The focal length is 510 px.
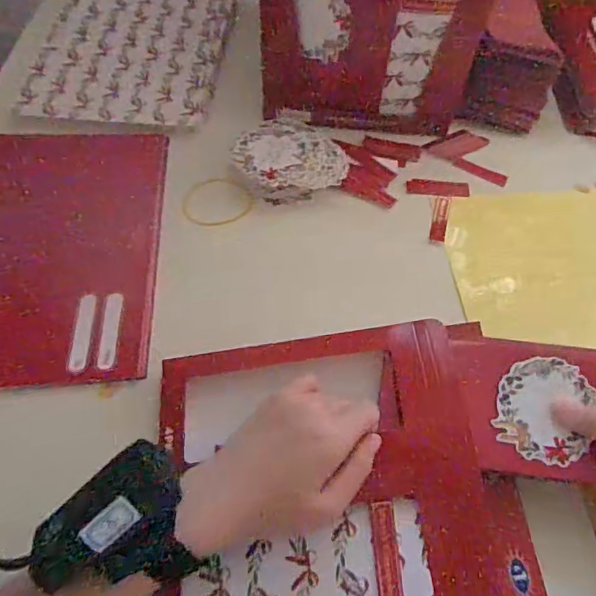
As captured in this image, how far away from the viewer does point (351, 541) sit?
31.1cm

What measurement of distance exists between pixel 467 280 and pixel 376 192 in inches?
4.94

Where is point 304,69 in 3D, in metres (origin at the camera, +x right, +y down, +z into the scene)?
(0.007, -0.220, 0.484)

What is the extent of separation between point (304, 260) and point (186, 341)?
0.127 meters

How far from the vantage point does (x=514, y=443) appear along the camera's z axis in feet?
1.062

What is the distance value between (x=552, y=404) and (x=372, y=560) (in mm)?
155

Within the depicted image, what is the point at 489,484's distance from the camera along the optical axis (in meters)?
0.323

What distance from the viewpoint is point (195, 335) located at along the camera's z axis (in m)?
0.442

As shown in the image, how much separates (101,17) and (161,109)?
17.8cm

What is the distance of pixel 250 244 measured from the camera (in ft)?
1.565

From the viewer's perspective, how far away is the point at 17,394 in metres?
0.360

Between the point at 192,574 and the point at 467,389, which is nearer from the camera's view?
the point at 192,574

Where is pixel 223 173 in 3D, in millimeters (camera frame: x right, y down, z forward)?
(-71, -123, 508)

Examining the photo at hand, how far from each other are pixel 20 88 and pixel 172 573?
48.1 cm

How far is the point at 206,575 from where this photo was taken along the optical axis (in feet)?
1.019

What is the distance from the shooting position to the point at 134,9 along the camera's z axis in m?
0.617

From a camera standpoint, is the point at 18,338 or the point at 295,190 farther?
the point at 295,190

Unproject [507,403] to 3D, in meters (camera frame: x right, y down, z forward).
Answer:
(0.143, 0.071, 0.332)

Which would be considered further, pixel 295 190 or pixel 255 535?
pixel 295 190

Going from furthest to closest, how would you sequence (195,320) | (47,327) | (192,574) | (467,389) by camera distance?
1. (195,320)
2. (47,327)
3. (467,389)
4. (192,574)

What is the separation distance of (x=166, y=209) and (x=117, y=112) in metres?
0.129

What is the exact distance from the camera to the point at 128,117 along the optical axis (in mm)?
521

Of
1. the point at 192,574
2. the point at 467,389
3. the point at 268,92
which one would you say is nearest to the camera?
the point at 192,574
